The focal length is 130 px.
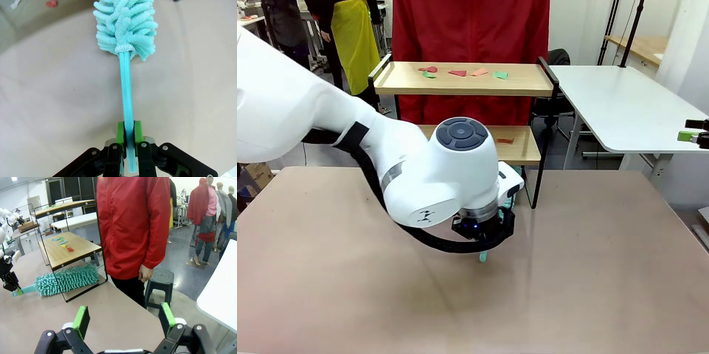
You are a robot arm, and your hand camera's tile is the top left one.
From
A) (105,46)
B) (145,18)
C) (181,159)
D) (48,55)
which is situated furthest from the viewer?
(48,55)

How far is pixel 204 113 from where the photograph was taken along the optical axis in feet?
0.647

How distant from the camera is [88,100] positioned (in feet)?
0.624

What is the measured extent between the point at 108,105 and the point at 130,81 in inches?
2.74

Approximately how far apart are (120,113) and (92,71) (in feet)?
0.237

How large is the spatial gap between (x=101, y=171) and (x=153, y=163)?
0.151 feet

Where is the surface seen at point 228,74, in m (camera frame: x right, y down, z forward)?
(0.206, -0.033, 0.196)

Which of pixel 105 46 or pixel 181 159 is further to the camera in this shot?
pixel 105 46

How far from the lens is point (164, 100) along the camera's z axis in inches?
7.63

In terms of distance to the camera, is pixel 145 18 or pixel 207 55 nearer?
pixel 145 18

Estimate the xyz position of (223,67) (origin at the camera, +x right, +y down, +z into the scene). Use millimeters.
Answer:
(191, -44, 195)

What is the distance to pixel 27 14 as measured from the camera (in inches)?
7.12

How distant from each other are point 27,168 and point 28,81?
0.585 feet

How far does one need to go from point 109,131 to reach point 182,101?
0.120 m

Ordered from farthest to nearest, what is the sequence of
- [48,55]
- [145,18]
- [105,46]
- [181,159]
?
[48,55]
[105,46]
[145,18]
[181,159]

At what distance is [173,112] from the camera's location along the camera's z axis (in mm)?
195

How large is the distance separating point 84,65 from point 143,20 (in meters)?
0.106

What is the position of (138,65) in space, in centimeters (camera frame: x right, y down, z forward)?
(2.6, -3.7, 19.1)

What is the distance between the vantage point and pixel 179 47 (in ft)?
0.628

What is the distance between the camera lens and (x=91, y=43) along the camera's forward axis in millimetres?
187

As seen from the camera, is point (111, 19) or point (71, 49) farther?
point (71, 49)

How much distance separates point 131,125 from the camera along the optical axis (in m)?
0.133

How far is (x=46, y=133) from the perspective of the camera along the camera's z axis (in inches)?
7.48
